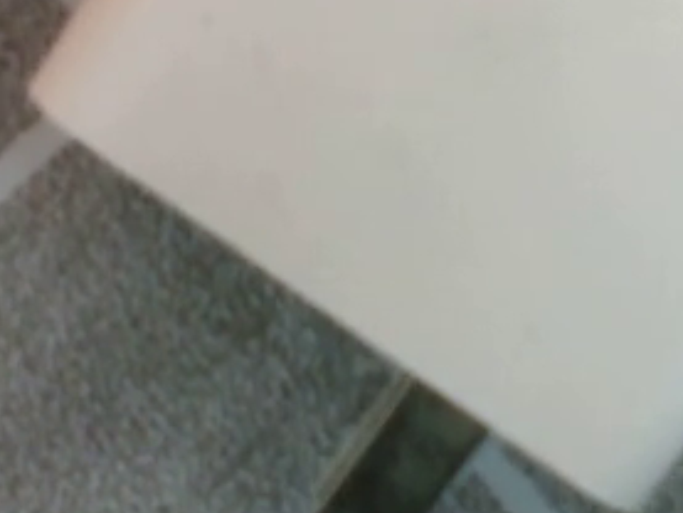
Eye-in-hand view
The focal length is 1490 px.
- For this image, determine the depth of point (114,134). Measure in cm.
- Looks like 8.6 centimeters.
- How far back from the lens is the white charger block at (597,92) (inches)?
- About 3.3 inches from the camera.
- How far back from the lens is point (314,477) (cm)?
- Its depth is about 11.5 centimeters.
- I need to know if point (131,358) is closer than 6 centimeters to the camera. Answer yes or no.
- no
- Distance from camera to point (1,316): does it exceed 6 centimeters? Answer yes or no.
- yes
